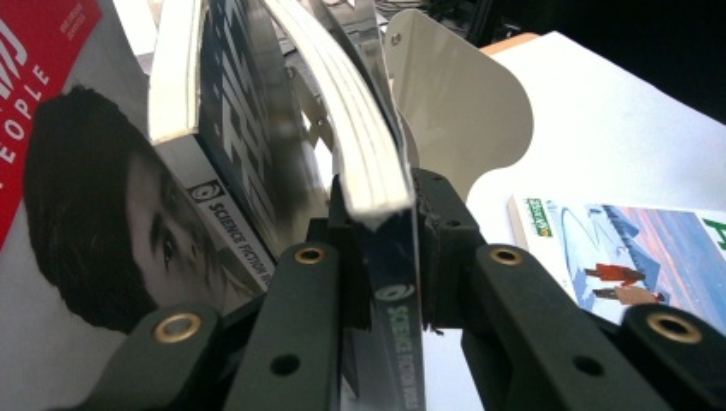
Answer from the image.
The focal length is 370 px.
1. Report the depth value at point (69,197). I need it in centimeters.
Close to 13.0 cm.
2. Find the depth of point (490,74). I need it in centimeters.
Roughly 25.2 cm from the viewpoint.
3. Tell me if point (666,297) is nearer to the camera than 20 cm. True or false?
false
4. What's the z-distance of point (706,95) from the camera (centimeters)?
Roughly 113.2 cm from the viewpoint.
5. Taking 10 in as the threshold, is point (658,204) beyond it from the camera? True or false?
true
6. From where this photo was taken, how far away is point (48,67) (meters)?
I'd say 0.136 m.
